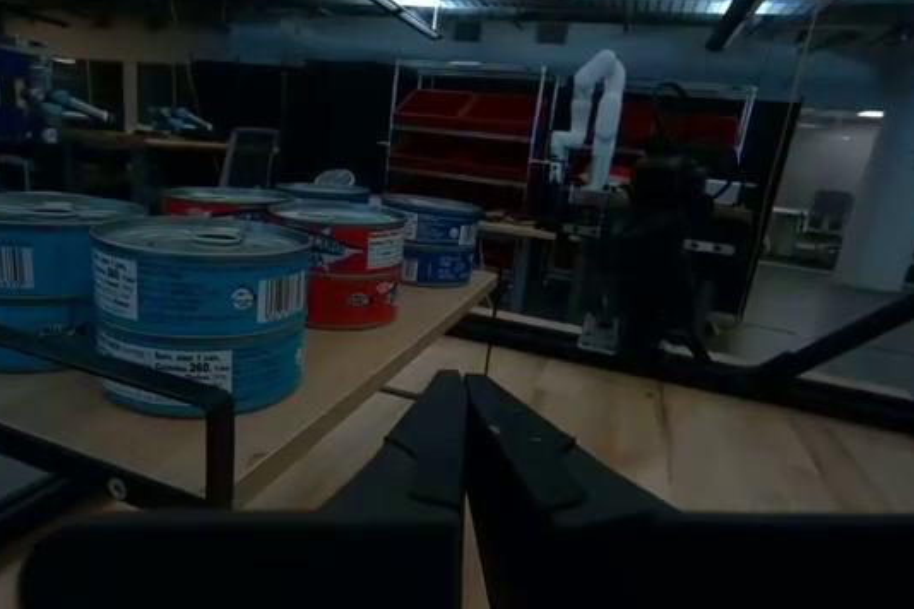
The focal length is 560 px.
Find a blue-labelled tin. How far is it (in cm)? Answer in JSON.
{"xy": [199, 276], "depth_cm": 20.5}
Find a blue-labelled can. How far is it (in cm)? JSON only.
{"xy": [442, 221], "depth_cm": 43.6}
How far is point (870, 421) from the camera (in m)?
0.64
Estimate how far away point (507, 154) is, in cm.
419.3
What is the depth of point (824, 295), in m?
4.51
